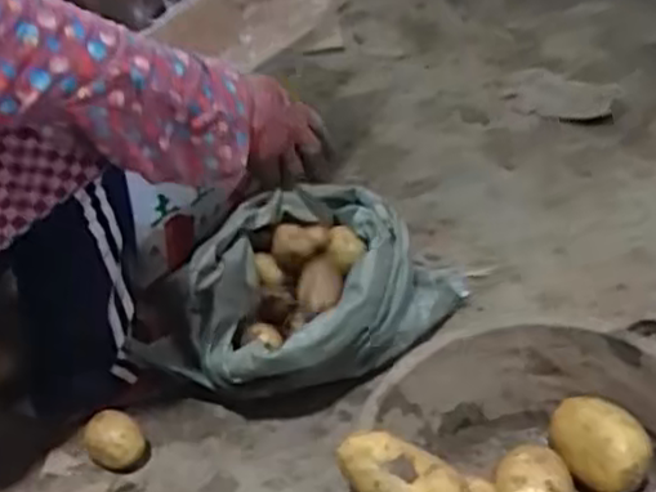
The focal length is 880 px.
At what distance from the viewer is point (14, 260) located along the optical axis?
0.870 meters

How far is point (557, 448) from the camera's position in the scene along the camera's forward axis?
0.906 m

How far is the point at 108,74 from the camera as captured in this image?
66.2 centimetres

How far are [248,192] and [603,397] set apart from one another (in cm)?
52.1

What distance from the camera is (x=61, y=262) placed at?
2.844 feet

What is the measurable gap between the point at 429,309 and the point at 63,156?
0.514m

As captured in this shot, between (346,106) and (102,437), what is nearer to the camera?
(102,437)

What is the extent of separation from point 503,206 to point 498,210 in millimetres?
15

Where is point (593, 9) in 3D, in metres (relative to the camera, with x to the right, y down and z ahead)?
(0.519, -0.462, 1.742)

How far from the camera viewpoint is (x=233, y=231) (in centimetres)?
108.7

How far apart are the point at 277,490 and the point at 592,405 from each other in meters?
0.343

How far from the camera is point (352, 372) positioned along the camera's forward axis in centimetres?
103.5

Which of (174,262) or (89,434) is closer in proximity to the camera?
(89,434)

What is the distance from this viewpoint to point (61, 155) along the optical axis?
0.769 meters

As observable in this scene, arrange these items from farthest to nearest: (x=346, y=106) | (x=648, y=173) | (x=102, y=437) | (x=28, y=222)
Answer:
(x=346, y=106) > (x=648, y=173) > (x=102, y=437) > (x=28, y=222)

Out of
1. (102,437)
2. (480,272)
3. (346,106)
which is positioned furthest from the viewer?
(346,106)

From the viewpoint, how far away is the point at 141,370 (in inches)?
39.46

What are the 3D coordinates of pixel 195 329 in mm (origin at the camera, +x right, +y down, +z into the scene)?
(-153, 96, 1011)

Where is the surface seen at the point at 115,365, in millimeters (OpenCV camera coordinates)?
(-238, 133, 981)

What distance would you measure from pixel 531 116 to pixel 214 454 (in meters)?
0.818

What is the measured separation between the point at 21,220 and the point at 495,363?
1.630ft

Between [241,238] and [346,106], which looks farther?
[346,106]

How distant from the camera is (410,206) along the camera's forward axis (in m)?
1.362
